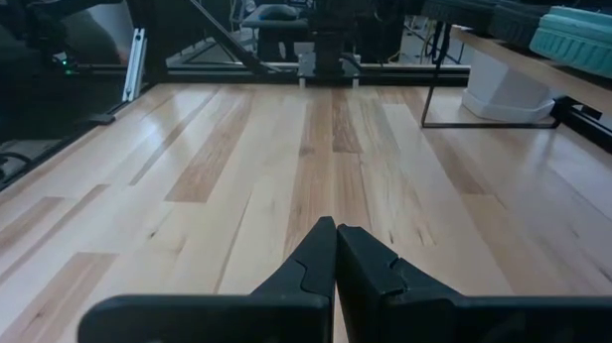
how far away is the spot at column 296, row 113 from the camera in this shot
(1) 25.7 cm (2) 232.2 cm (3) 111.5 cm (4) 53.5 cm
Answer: (4)
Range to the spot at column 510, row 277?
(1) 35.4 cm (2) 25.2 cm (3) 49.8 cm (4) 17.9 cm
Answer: (2)
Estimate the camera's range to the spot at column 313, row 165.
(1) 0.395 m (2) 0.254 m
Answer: (1)
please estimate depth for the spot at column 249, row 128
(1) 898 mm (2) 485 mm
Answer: (2)
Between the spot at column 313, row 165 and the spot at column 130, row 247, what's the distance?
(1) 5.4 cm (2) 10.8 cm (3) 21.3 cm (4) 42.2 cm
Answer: (3)
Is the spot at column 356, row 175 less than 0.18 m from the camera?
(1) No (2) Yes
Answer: (1)
